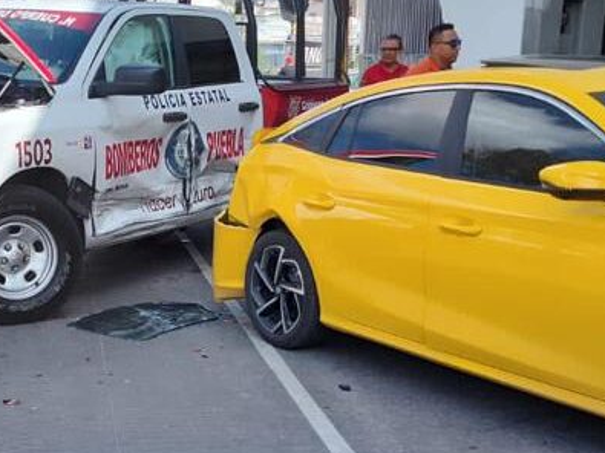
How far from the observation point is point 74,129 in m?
5.65

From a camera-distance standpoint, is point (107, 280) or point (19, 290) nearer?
point (19, 290)

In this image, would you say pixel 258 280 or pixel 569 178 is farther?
pixel 258 280

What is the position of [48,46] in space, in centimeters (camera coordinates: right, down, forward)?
(-175, -124, 599)

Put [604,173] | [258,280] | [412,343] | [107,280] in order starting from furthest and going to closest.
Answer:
[107,280]
[258,280]
[412,343]
[604,173]

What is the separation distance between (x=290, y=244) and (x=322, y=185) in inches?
16.9

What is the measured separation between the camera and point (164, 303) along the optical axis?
20.0 feet

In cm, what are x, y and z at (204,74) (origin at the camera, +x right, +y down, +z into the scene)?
(-77, -120, 699)

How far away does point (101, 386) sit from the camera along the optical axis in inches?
181

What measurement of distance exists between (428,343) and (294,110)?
4498mm

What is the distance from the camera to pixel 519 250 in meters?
3.98

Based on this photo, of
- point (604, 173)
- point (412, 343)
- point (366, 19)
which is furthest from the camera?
point (366, 19)

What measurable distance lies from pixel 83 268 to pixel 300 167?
2.03 meters

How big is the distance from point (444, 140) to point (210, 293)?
99.0 inches

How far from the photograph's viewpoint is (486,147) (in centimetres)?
434

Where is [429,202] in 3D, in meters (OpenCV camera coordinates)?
(0.60, -0.12, 4.37)

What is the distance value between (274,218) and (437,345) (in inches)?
53.4

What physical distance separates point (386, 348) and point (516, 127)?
1721 mm

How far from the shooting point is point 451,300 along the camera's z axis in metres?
4.28

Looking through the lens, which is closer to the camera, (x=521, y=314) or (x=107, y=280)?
(x=521, y=314)

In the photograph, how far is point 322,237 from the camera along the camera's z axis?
193 inches

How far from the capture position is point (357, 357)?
5220 millimetres

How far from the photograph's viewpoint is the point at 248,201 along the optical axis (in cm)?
552
